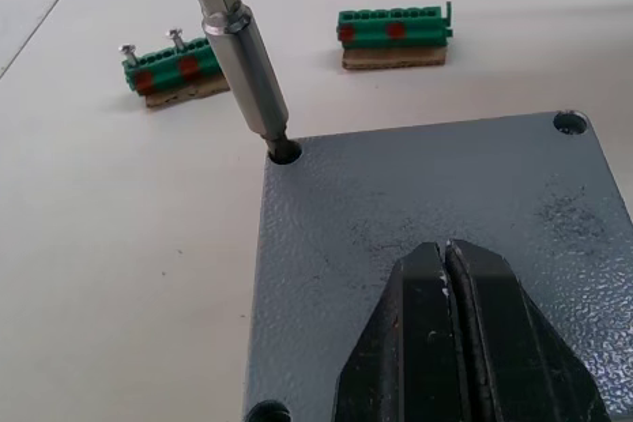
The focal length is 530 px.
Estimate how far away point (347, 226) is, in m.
0.11
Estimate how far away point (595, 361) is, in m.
0.09
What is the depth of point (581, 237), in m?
0.11
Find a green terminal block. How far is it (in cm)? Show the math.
Location: (398, 27)
Edges: (338, 34), (449, 24)
Span in the image = sqrt((449 - 338)^2 + (34 - 24)^2) = 111 px
Actual span ≈ 4.4 cm
Distance = focal length * actual span / span in the image = 530 * 4.4 / 111 = 21.0 cm
